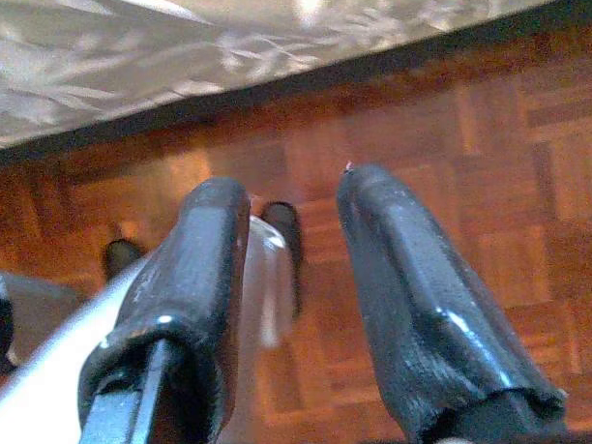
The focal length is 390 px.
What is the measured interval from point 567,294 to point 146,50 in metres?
0.746

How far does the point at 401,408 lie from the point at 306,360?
69.3 centimetres

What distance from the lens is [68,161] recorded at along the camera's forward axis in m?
0.666

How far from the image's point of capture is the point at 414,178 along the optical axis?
25.76 inches

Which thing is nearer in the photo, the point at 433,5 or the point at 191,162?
the point at 433,5

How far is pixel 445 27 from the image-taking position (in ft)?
1.480

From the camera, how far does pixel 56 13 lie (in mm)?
265

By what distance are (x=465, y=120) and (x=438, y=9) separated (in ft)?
0.873

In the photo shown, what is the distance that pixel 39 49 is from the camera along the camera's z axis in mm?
297

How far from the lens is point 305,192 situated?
66.3 centimetres

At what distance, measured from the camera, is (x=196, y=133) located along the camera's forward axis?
0.645m

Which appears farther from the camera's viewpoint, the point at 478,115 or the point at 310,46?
the point at 478,115

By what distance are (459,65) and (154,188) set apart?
0.539 metres

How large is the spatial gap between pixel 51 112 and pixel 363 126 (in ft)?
1.423

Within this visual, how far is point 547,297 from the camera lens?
68.4 centimetres

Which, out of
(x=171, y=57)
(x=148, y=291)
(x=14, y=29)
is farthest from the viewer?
(x=171, y=57)

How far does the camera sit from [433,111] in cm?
62.8

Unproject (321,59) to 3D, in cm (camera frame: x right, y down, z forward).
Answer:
(2.9, -18.3, 43.8)

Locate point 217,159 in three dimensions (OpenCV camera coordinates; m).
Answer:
(-0.133, -0.106, 0.655)

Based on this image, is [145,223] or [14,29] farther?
[145,223]

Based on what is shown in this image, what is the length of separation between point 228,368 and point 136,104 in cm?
43.5

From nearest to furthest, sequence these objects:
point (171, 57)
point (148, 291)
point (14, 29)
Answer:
point (148, 291)
point (14, 29)
point (171, 57)

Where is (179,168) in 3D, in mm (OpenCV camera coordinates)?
(-198, -90, 661)
